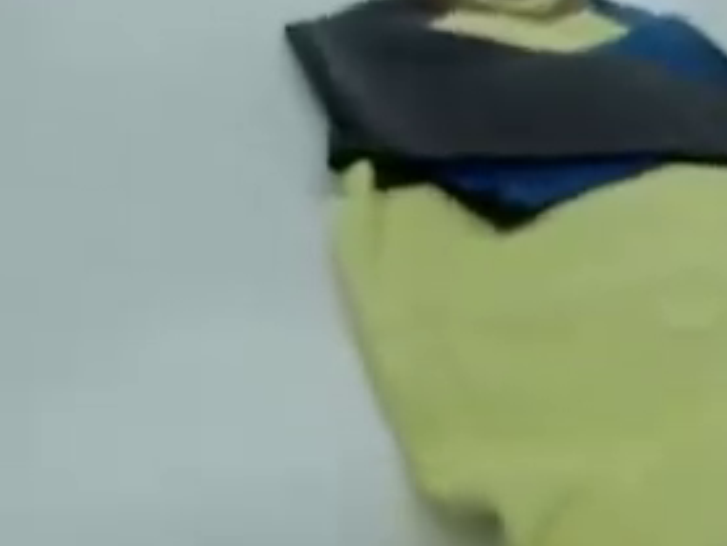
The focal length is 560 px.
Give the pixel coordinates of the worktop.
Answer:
[1, 291]

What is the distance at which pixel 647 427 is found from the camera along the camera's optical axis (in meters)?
0.184

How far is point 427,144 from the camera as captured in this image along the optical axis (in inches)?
10.21

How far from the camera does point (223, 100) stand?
30.1cm

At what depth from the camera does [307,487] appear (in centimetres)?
17.9

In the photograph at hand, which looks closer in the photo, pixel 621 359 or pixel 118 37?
pixel 621 359

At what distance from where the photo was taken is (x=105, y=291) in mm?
226

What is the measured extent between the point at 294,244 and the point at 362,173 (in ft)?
0.148

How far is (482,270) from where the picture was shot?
0.232 meters

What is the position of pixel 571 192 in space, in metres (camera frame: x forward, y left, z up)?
(0.259, -0.101, 0.041)

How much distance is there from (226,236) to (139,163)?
7.7 centimetres

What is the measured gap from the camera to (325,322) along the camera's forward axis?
0.712 feet

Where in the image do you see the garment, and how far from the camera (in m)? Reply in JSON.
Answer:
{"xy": [626, 317], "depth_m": 0.217}

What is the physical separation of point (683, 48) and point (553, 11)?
0.359 ft

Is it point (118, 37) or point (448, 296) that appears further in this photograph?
point (118, 37)

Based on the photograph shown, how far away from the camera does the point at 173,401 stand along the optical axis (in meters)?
0.197

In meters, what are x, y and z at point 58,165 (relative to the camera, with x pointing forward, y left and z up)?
(0.274, 0.174, 0.061)

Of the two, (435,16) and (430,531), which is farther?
(435,16)

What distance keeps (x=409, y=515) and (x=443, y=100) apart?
0.209 meters
